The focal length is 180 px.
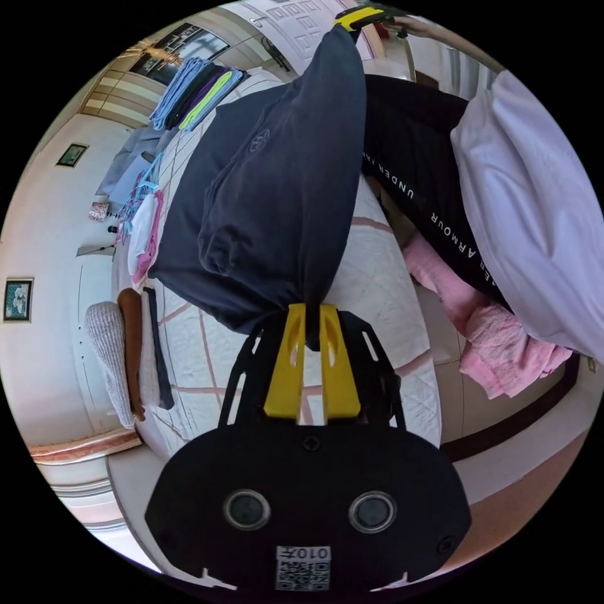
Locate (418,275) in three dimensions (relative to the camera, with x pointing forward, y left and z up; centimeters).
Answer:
(43.9, -32.8, 9.4)

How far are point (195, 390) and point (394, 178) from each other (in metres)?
0.729

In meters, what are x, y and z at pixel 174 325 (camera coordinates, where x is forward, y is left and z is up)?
(0.459, 0.398, -0.054)

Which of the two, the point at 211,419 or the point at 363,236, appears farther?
the point at 211,419

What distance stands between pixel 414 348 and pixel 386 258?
149 mm

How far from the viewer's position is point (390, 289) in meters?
0.245

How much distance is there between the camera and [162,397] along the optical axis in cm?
46.2

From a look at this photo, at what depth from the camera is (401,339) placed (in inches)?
9.21

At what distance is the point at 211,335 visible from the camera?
14.60 inches

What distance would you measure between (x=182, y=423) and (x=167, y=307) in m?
0.441

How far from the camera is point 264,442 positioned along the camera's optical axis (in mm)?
47

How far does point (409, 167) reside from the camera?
9.03 inches

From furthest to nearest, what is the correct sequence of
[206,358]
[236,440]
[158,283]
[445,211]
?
[158,283], [206,358], [445,211], [236,440]

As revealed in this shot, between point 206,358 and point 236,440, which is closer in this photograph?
point 236,440

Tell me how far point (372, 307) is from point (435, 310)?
2.669ft

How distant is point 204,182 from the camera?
389 millimetres

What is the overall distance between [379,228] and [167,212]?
2.580 feet

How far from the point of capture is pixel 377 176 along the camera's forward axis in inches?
12.68

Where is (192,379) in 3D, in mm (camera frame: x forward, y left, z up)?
(426, 318, -205)

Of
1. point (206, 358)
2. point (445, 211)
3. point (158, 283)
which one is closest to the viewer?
point (445, 211)

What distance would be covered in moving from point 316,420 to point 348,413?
0.786ft

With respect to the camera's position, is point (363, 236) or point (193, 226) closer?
point (363, 236)

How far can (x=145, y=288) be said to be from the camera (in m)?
0.526
